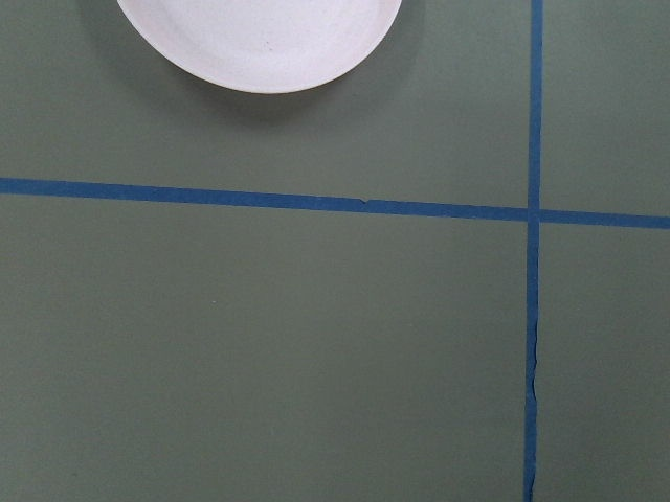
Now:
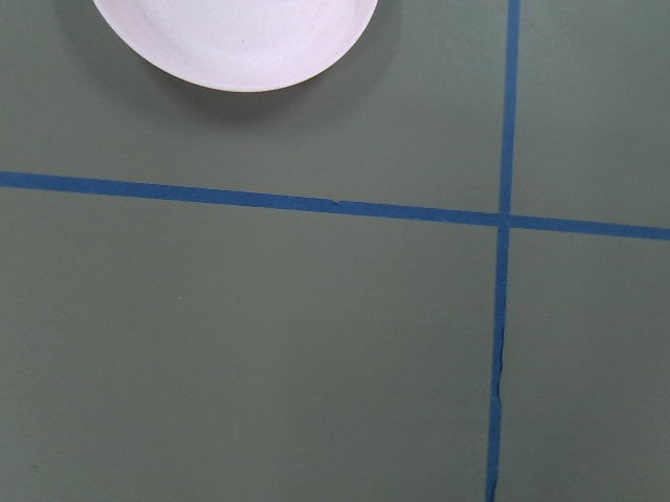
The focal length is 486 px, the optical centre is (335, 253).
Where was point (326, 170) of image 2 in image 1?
[353, 170]
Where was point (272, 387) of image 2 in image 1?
[306, 389]
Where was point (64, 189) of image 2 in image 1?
[94, 196]
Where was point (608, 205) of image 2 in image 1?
[638, 197]
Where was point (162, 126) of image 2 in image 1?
[190, 129]
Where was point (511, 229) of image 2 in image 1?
[541, 224]
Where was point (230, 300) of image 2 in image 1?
[262, 303]
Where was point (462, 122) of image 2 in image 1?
[488, 117]
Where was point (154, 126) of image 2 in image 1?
[181, 130]
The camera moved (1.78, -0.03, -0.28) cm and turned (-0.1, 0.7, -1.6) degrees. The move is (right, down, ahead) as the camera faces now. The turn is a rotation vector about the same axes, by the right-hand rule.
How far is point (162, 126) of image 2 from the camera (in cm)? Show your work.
In image 1: (190, 129)
Lens distortion: small
Corrected for the turn = (190, 129) rotated by (0.1, -0.7, 1.6) degrees = (187, 124)
Shift in x = 187 - 162 = 25 px
Pixels from centre = 187 - 335 = -148 px
Depth = (focal length · move right - pixels from centre · move ahead) / shift = (486 · 1.78 - (-148) · (-0.28)) / 25 = (865.08 - 41.44) / 25 = 823.64 / 25 = 32.9 cm
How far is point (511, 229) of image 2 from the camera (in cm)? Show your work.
In image 1: (541, 224)
Lens distortion: small
Corrected for the turn = (541, 224) rotated by (0.1, -0.7, 1.6) degrees = (535, 229)
Shift in x = 535 - 511 = 24 px
Pixels from centre = 535 - 335 = 200 px
Depth = (focal length · move right - pixels from centre · move ahead) / shift = (486 · 1.78 - 200 · (-0.28)) / 24 = (865.08 - (-56)) / 24 = 921.08 / 24 = 38.4 cm
